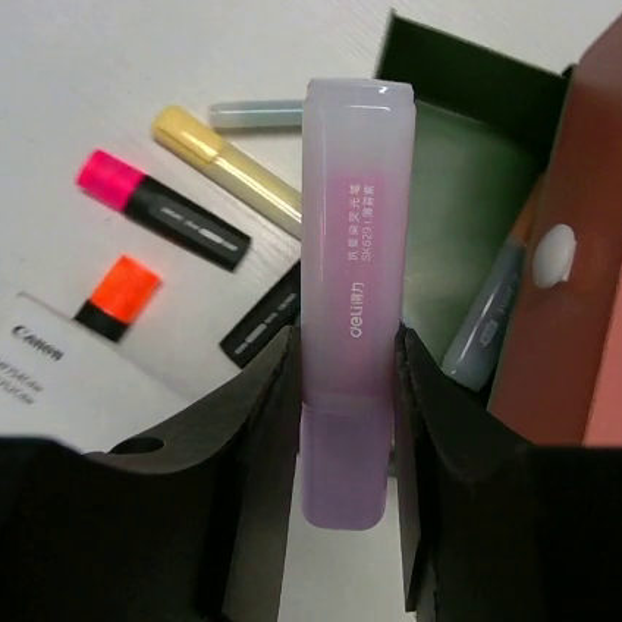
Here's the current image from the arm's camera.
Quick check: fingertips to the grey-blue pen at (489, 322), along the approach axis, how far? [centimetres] approximately 7.6 cm
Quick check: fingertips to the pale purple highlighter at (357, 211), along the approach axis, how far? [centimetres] approximately 1.0 cm
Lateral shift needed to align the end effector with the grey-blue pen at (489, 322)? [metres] 0.060 m right
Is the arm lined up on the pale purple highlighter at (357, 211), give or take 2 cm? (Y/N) N
